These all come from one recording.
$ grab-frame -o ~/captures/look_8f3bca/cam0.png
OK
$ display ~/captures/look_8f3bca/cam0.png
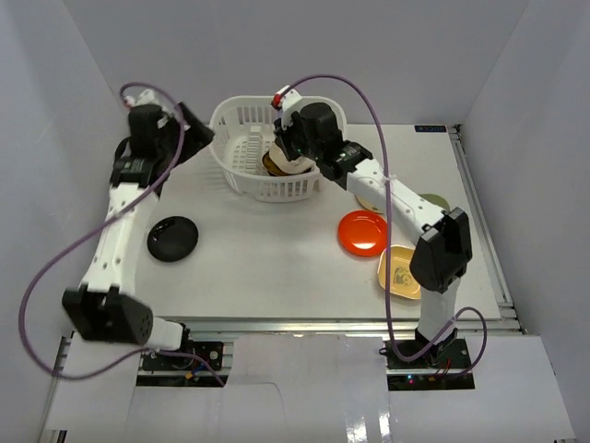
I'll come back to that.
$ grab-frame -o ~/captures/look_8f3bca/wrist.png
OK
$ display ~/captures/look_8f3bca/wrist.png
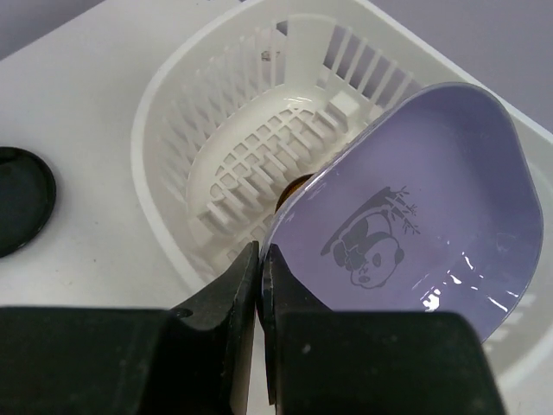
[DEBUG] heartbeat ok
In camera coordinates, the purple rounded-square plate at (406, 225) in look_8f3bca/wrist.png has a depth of 19.6 cm.
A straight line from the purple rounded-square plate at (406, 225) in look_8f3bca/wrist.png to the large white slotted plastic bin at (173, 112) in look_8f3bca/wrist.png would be 26.3 cm long.
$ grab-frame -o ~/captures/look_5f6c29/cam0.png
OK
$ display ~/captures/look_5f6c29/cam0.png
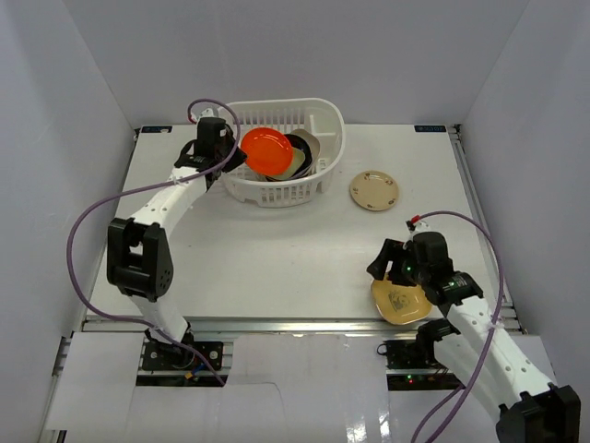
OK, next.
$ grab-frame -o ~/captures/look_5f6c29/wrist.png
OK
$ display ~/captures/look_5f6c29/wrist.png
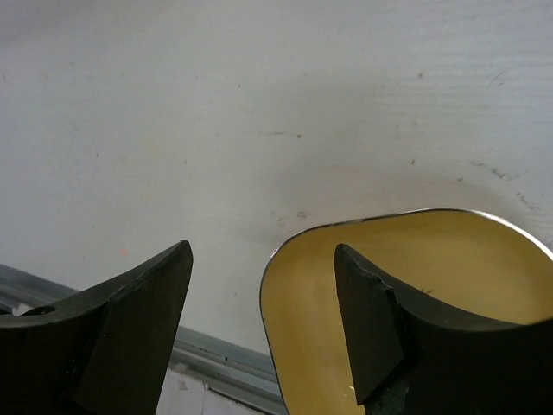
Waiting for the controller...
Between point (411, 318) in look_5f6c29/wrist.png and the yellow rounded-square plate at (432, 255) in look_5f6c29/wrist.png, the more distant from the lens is the yellow rounded-square plate at (432, 255) in look_5f6c29/wrist.png.
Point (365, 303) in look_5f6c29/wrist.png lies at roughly 10.1 cm from the camera.
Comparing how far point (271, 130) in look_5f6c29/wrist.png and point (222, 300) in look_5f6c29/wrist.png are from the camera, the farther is point (222, 300) in look_5f6c29/wrist.png.
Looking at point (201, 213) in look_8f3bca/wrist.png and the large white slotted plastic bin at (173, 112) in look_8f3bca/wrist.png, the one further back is point (201, 213) in look_8f3bca/wrist.png.
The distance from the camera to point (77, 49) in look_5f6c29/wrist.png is 27.1 cm.
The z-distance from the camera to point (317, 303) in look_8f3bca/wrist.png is 8.2 cm.
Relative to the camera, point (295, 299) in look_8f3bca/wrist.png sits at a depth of 8.4 cm.
